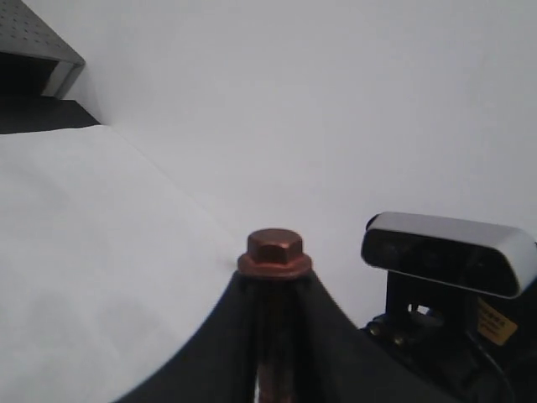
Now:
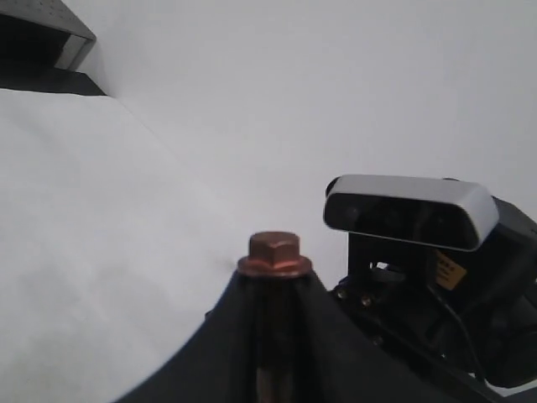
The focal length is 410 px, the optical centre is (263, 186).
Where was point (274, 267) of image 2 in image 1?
moved
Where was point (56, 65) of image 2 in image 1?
[43, 94]
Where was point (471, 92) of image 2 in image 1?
[484, 118]
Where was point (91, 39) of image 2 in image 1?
[80, 64]
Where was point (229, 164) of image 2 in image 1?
[233, 193]
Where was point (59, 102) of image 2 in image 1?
[53, 139]
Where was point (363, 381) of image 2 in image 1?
on the gripper
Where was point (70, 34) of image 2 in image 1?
[58, 61]
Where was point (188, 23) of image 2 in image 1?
[185, 47]
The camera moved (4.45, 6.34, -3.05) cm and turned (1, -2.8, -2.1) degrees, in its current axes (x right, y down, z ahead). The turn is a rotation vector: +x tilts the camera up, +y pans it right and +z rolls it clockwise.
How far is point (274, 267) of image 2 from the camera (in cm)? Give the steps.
In image 1: it moved, so can't triangulate
Depth ≈ 10.4 cm
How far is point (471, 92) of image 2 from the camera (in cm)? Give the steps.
In image 1: (484, 118)
Lens distortion: small
Without the rotation = (484, 118) rotated by (-1, 2.8, 2.1) degrees = (512, 132)
Parallax in x = 512 - 471 = 41 px
Pixels from centre = 512 - 263 = 249 px
Depth = (focal length × move right - pixels from centre × move ahead) / parallax = (410 × 4.45 - 249 × (-3.05)) / 41 = (1824.5 - (-759.45)) / 41 = 2583.95 / 41 = 63.0 cm
